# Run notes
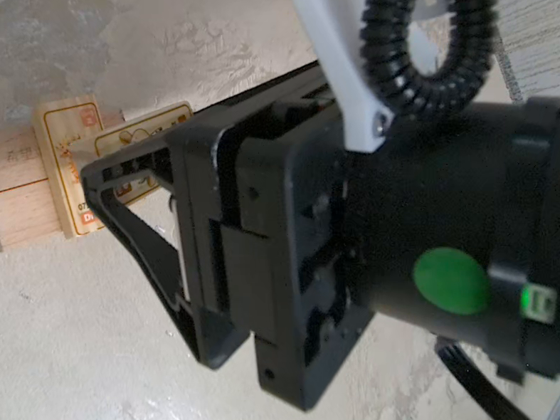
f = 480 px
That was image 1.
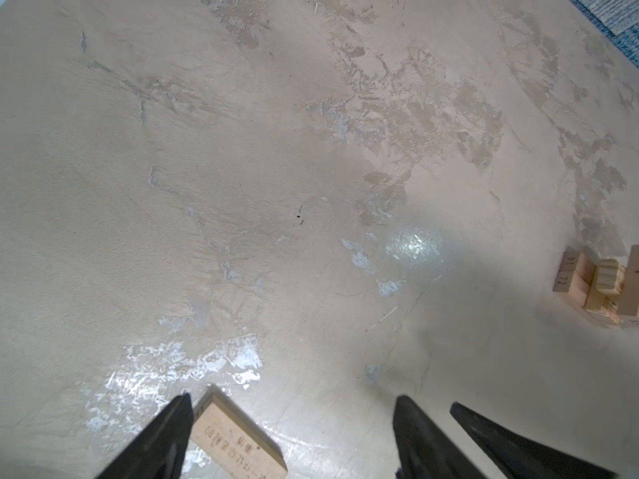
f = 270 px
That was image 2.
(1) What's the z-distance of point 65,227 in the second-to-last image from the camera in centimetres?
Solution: 21.4
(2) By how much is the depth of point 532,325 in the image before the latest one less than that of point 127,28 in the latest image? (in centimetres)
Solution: 8.5
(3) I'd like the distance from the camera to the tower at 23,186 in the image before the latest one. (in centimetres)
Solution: 20.7
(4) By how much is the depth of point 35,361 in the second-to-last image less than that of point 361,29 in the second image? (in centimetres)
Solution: 5.2
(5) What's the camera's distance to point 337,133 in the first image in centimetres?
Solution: 11.4
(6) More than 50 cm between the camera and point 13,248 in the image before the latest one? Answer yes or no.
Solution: no
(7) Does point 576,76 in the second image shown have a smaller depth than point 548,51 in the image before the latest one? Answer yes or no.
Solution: yes
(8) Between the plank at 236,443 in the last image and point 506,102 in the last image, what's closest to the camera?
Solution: plank at 236,443 in the last image
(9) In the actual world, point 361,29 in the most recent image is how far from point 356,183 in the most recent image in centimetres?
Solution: 15.1
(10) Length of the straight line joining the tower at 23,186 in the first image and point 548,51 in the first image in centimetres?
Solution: 59.4
